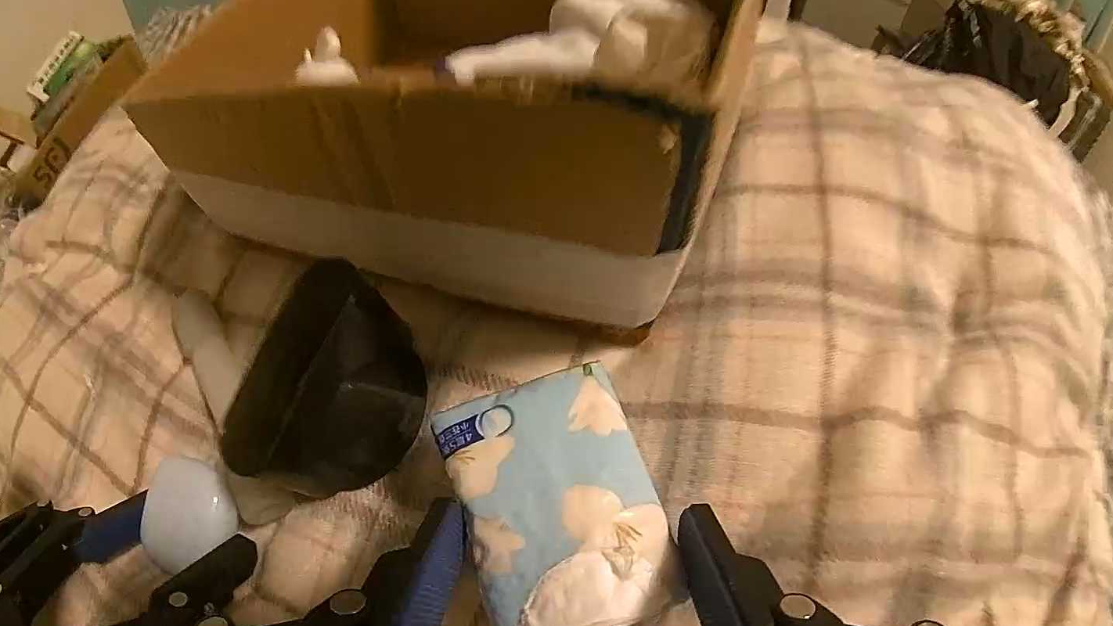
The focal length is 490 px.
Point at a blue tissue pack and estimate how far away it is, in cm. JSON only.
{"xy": [575, 558], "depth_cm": 10.8}
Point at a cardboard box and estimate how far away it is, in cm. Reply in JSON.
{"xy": [558, 198], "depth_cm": 10.4}
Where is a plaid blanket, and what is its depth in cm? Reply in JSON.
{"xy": [871, 367], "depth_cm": 14.8}
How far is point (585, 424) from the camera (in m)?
0.130
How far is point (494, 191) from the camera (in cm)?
10.6
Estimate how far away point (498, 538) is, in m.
0.113
